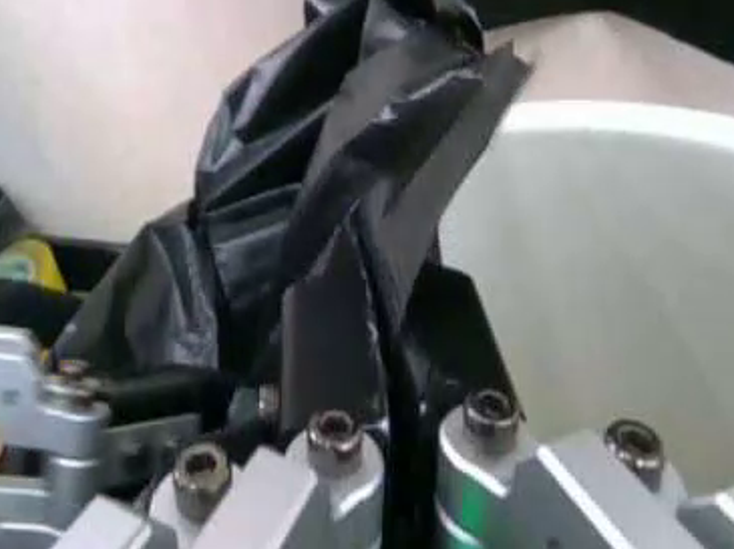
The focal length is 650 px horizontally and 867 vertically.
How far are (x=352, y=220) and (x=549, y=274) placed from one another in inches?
5.68

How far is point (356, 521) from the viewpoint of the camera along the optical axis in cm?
8.4

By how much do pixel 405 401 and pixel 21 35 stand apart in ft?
1.983

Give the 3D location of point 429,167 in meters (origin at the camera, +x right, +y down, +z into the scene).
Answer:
(0.011, -0.015, 0.123)

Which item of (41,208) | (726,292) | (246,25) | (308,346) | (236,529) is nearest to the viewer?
(236,529)

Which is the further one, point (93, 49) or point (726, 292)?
point (93, 49)

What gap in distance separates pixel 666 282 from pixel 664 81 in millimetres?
219

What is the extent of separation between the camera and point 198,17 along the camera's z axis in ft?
1.644

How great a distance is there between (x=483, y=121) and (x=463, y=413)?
4.8 centimetres

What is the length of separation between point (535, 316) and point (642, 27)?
214mm

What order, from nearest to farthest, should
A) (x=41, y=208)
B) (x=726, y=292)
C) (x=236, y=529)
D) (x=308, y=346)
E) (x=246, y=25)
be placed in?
(x=236, y=529) < (x=308, y=346) < (x=726, y=292) < (x=246, y=25) < (x=41, y=208)

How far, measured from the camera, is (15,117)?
2.067 ft

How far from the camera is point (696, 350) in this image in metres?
0.234

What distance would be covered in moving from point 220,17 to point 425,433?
0.448 metres

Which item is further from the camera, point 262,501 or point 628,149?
point 628,149

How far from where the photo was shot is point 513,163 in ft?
0.805

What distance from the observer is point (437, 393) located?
97mm

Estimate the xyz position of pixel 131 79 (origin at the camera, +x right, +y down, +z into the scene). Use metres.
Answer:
(-0.206, -0.128, 0.554)

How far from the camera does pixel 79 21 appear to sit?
1.784ft

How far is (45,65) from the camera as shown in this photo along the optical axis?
22.88 inches

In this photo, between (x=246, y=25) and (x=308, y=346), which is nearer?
(x=308, y=346)

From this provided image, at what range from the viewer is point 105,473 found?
0.136 m

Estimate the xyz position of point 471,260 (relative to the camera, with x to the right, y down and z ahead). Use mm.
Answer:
(40, -4, 266)
